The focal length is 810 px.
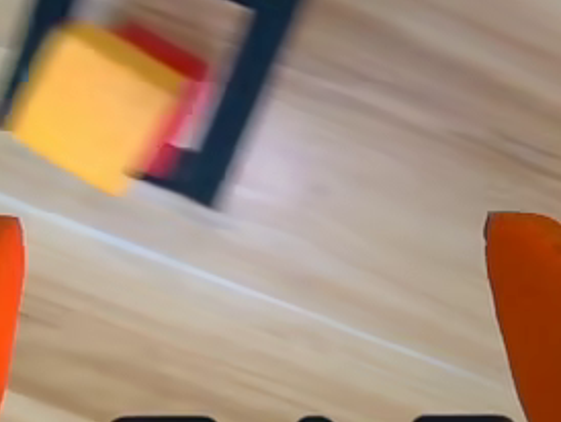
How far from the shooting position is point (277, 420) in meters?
0.374

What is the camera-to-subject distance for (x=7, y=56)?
31.6 centimetres

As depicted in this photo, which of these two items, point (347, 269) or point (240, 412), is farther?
point (240, 412)

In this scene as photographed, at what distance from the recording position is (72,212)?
33.8 centimetres

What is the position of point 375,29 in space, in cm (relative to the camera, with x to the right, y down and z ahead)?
(3.7, -7.1, 31.6)

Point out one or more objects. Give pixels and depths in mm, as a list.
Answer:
- rectangular block (93,107): 242 mm

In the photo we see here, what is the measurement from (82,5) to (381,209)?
148 millimetres

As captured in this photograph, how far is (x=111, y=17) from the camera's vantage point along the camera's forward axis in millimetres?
312

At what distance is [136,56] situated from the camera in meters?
0.260

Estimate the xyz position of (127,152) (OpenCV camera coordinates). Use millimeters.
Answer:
(-48, -18, 247)

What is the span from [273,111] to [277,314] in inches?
3.58

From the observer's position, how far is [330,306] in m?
0.355

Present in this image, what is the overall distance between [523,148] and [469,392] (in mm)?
115

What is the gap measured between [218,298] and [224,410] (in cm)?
5.7

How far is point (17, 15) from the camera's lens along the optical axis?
1.018 ft

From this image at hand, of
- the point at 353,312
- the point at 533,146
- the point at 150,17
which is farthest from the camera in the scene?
the point at 353,312

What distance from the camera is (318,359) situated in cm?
36.4

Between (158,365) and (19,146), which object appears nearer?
(19,146)
